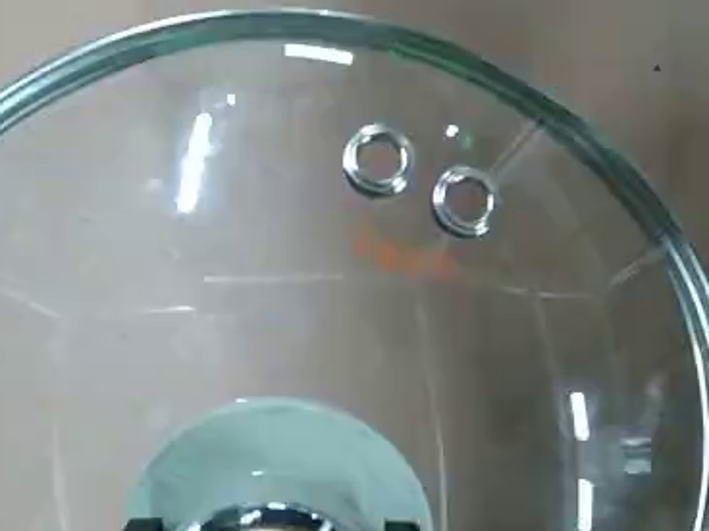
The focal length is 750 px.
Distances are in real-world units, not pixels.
> How distant is the spot at pixel (376, 139) from the spot at pixel (584, 108)? No need to be exact.
19 cm
> How distant is the spot at pixel (675, 266) from the spot at pixel (648, 508)? No need to be exact.
7 cm
> How distant is the spot at pixel (193, 437) from the spot at pixel (671, 501)? No need to be exact.
14 cm
> Could you estimate how far the spot at pixel (675, 266) is from the camera? No need to be exact.
20 cm
> The spot at pixel (648, 508) is how far from the camera? No need to be exact.
21 cm
